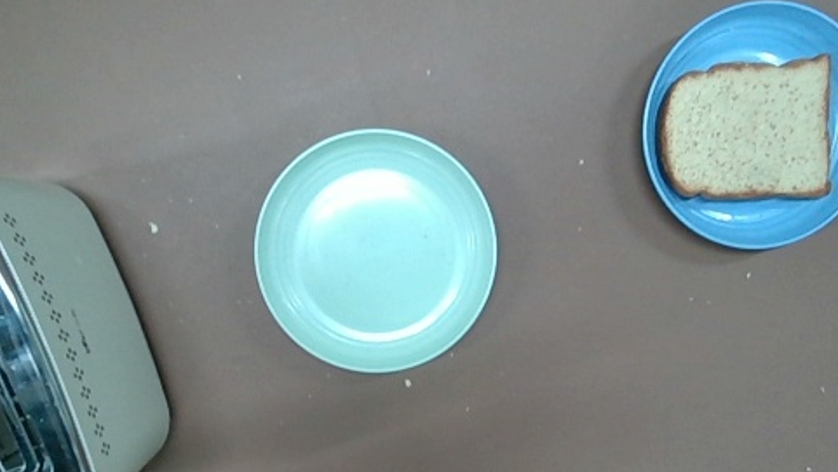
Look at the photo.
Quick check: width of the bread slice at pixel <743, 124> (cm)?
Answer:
13.8 centimeters
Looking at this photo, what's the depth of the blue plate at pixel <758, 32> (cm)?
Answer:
55.0 centimeters
